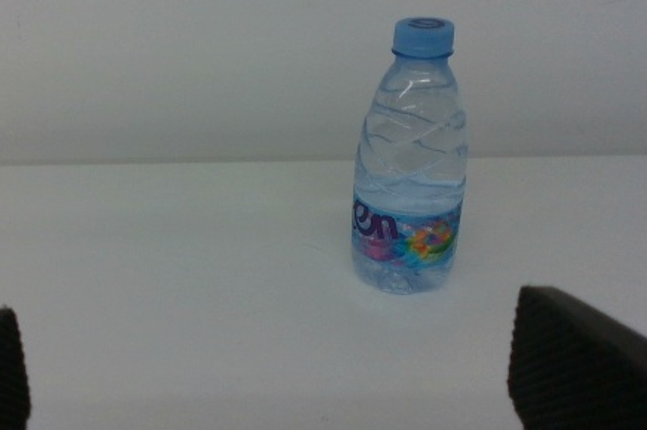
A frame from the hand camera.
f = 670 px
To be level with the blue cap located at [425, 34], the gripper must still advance 26.2 centimetres.
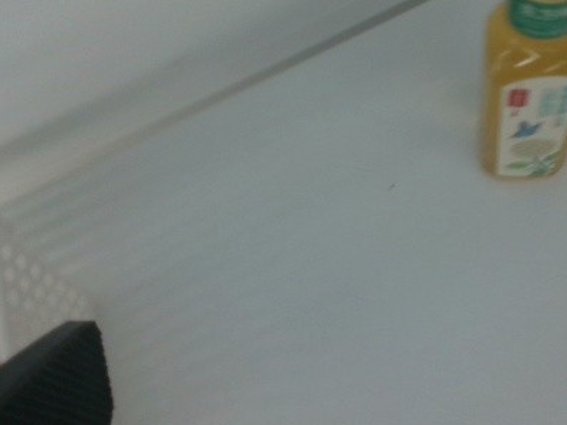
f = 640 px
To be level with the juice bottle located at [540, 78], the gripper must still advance 25.5 centimetres.
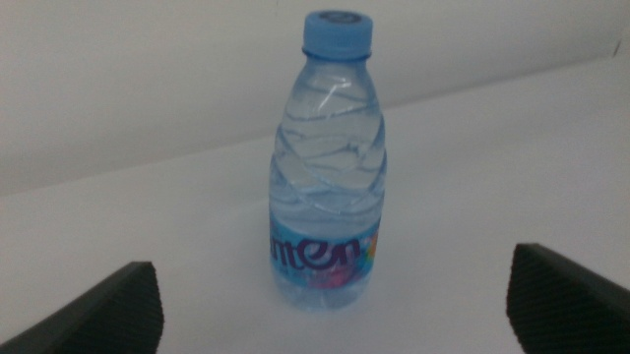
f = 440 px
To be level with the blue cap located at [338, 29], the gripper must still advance 10.4 centimetres.
